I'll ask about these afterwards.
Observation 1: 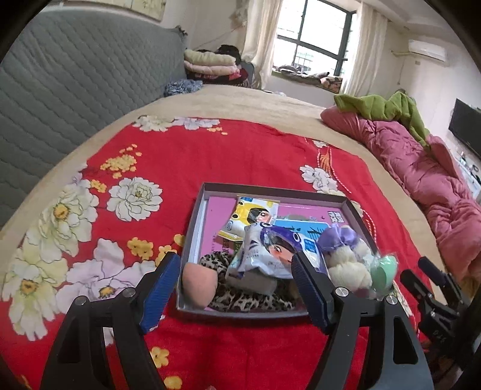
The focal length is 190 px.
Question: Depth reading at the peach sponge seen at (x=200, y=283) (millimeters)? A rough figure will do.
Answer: ~178 millimetres

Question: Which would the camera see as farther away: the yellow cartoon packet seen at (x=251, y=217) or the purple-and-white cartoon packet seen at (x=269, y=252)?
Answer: The yellow cartoon packet

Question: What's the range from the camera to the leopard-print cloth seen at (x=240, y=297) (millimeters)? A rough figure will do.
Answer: ~184 millimetres

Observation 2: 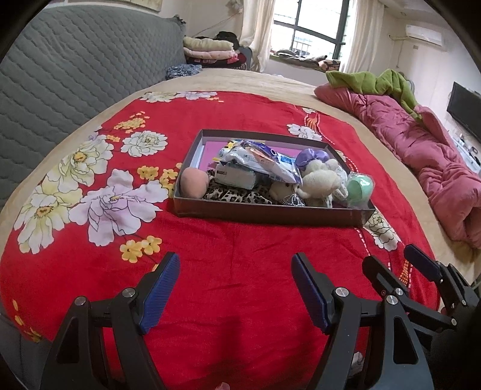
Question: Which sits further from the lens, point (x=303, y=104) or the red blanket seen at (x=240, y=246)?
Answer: Point (x=303, y=104)

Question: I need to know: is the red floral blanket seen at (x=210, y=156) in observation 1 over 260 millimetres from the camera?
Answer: Yep

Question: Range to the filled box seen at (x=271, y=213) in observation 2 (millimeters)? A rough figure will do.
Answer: ~229 millimetres

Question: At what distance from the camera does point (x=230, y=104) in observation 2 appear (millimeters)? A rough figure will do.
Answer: ~537 millimetres

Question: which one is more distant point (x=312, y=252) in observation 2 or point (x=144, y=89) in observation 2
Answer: Point (x=144, y=89) in observation 2

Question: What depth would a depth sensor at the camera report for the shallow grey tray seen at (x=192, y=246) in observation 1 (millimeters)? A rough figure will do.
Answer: ~243 millimetres

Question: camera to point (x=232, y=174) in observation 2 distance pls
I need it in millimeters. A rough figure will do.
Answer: ~235 millimetres

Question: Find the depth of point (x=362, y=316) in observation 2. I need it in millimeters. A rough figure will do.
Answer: ~60 millimetres

